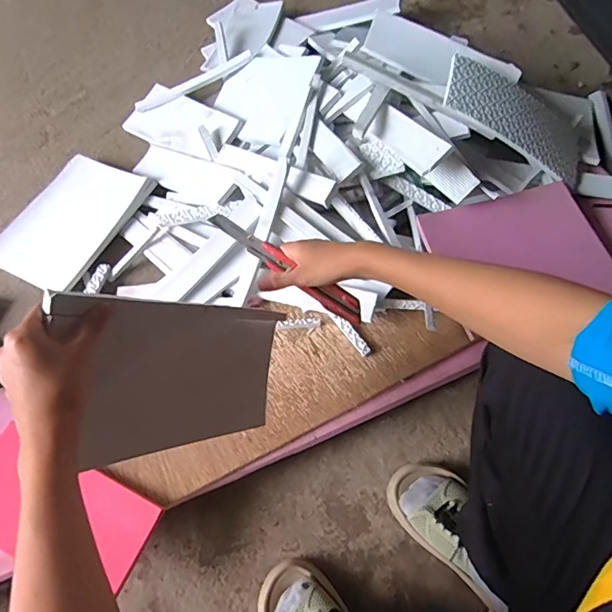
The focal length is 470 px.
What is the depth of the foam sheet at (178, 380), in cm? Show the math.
Edge pixels: (45, 316), (285, 316)
True span parallel to the image plane ~ 24.2 cm
Span in pixels = 285 - 45 = 240 px
Distance = focal length * true span / span in pixels = 470 * 24.2 / 240 = 47.4 cm
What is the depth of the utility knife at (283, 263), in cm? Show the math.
Edge pixels: (210, 216), (360, 316)
True span parallel to the image plane ~ 19.9 cm
Span in pixels = sqrt((360 - 210)**2 + (316 - 216)**2) = 180 px
Distance = focal length * true span / span in pixels = 470 * 19.9 / 180 = 52.0 cm
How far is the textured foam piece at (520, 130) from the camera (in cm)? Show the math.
Edge pixels: (449, 73), (579, 160)
True span parallel to the image plane ~ 25.8 cm
Span in pixels = sqrt((579 - 449)**2 + (160 - 73)**2) = 156 px
Distance = focal length * true span / span in pixels = 470 * 25.8 / 156 = 77.7 cm
